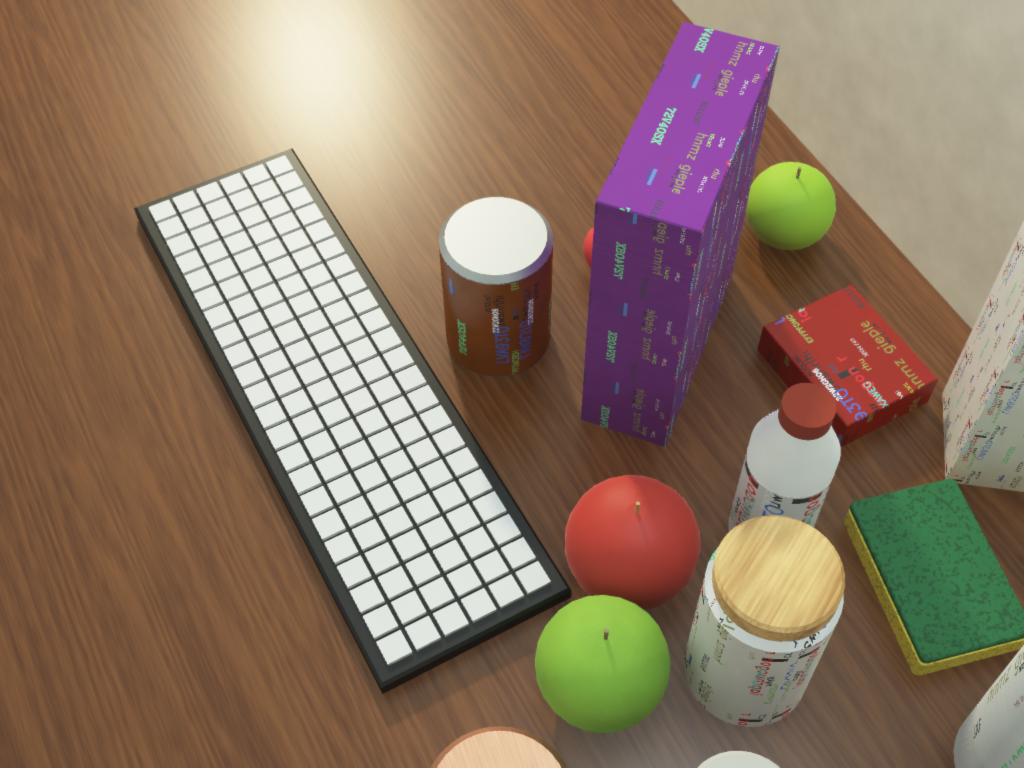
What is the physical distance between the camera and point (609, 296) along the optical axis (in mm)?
768

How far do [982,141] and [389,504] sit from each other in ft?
2.653

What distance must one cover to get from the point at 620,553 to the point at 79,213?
518 mm

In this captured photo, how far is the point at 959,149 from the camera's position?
135.8cm

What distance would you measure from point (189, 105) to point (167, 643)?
0.473m

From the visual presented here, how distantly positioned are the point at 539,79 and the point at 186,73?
29.5cm

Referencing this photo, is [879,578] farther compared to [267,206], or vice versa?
[267,206]

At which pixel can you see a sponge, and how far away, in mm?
[936,576], 790 mm

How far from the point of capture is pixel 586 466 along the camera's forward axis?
2.840 ft

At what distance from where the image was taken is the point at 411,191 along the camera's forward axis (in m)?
1.008

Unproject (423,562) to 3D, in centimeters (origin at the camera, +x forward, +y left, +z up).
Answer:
(80.7, 5.5, -11.1)

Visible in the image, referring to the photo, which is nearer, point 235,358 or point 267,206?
point 235,358

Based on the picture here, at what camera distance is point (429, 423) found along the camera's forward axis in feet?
2.840

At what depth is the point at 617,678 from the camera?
712 millimetres

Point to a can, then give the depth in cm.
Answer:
(497,285), 82.0 cm

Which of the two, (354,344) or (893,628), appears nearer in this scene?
(893,628)

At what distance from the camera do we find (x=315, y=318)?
91.7 cm

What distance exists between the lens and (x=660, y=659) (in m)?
0.727

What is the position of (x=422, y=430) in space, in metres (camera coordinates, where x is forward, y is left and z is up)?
(0.863, 0.059, -0.031)
